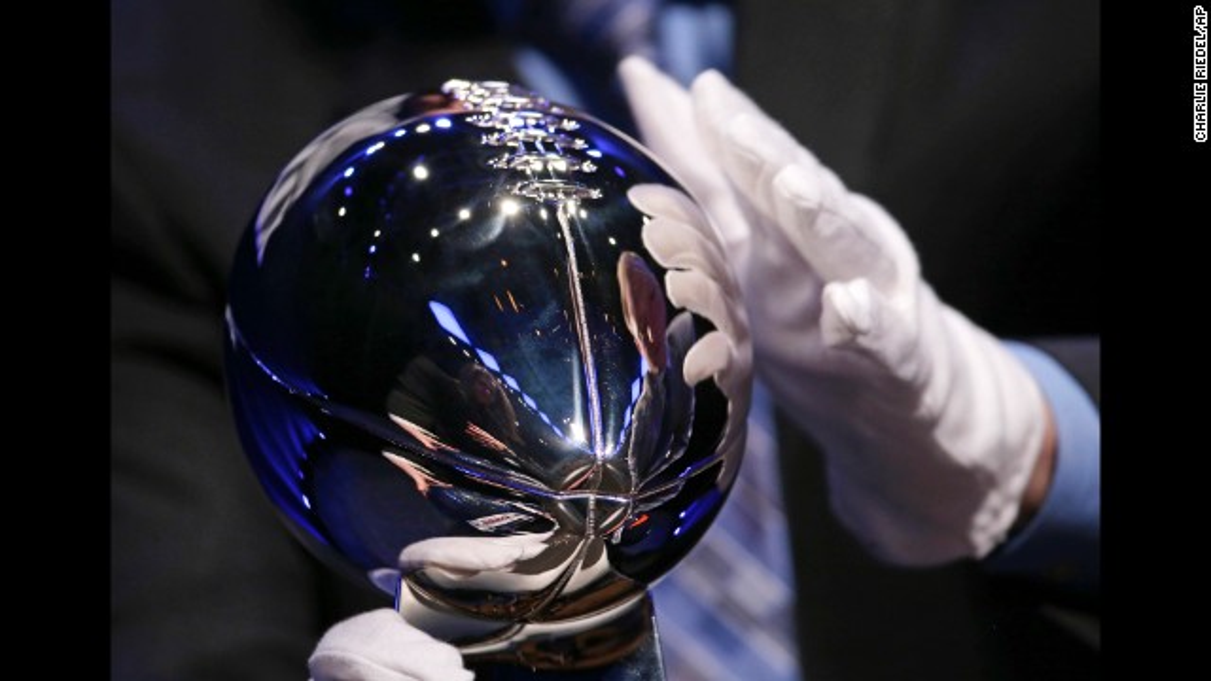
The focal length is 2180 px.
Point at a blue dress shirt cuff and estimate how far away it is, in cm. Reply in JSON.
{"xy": [1068, 492], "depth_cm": 77.2}
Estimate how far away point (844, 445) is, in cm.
75.8
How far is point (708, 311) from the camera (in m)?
0.571
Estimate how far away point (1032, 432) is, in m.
0.759
